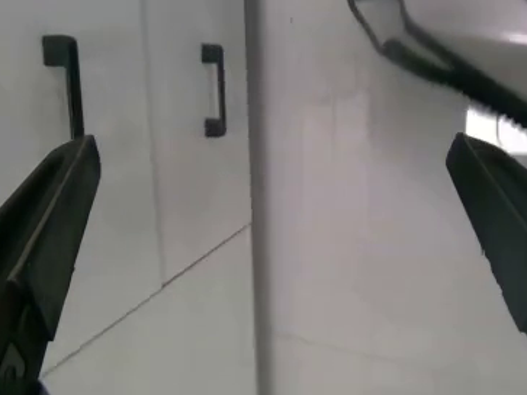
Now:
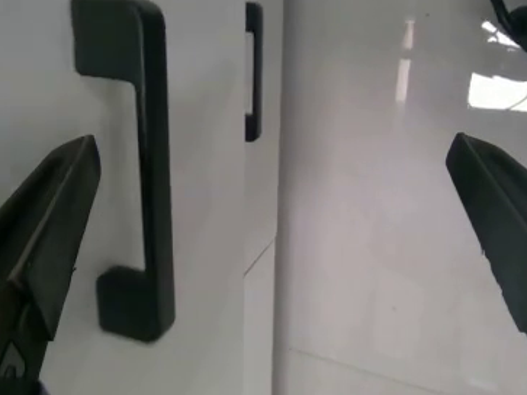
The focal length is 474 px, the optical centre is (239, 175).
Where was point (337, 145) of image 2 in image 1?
[302, 157]
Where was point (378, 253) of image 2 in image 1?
[339, 242]
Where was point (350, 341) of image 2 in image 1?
[324, 321]
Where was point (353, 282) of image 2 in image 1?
[322, 268]
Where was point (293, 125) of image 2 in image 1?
[268, 144]
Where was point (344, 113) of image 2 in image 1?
[305, 132]
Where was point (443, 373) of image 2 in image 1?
[399, 342]
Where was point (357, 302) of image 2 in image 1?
[327, 285]
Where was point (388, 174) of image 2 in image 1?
[341, 177]
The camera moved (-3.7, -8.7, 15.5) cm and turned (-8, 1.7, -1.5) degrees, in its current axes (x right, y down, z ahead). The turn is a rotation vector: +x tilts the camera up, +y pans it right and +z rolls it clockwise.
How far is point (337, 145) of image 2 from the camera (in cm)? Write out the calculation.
Same point in image 1: (302, 157)
Lens distortion: small
Corrected for the turn = (302, 157) rotated by (8, -1.7, 1.5) degrees = (290, 92)
Parallax in y = 92 - 145 = -53 px
Pixels from centre = 92 - 175 = -83 px
Depth = (focal length * move down - pixels from centre * move ahead) / parallax = (474 * (-8.7) - (-83) * 15.5) / (-53) = (-4123.8 - (-1286.5)) / (-53) = -2837.3 / (-53) = 53.5 cm
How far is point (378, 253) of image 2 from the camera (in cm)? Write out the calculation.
Same point in image 1: (339, 242)
Lens distortion: small
Corrected for the turn = (339, 242) rotated by (8, -1.7, 1.5) degrees = (323, 178)
Parallax in y = 178 - 253 = -75 px
Pixels from centre = 178 - 175 = 3 px
Depth = (focal length * move down - pixels from centre * move ahead) / parallax = (474 * (-8.7) - 3 * 15.5) / (-75) = (-4123.8 - 46.5) / (-75) = -4170.3 / (-75) = 55.6 cm
